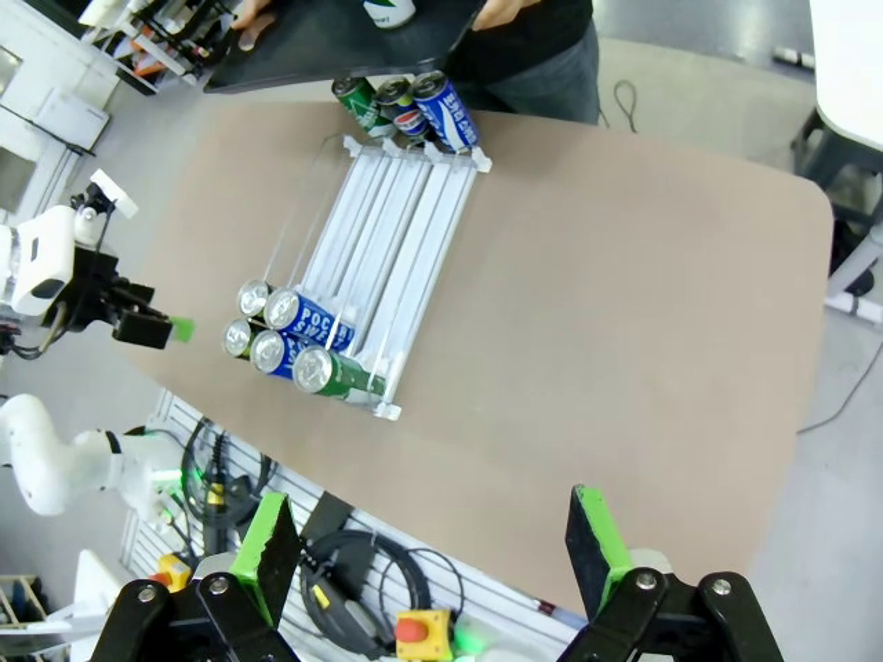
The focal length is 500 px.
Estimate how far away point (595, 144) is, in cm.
62.2
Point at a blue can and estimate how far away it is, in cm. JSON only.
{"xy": [433, 93], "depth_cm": 59.2}
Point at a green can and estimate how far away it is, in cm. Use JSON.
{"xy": [323, 373], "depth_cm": 53.0}
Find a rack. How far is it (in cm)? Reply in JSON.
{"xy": [373, 269], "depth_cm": 69.8}
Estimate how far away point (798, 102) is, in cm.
134.1
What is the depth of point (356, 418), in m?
0.66
